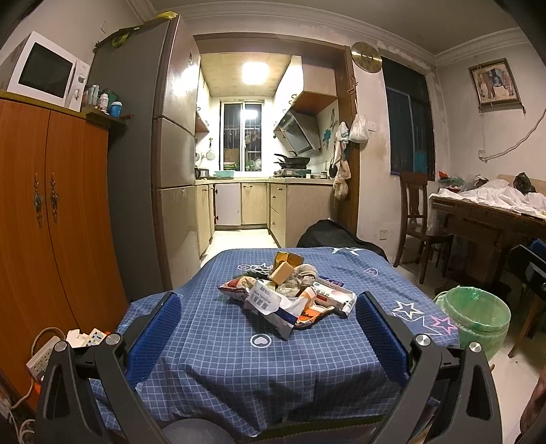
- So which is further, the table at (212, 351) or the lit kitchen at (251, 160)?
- The lit kitchen.
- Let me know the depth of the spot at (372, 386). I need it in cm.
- ~25.1 centimetres.
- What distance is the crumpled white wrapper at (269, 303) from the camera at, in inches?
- ~14.7 inches.
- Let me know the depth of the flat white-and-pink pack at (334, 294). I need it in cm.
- ~44.1 centimetres.
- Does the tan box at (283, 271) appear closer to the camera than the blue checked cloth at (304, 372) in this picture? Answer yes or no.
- No.
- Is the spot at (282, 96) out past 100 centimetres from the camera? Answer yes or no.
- Yes.
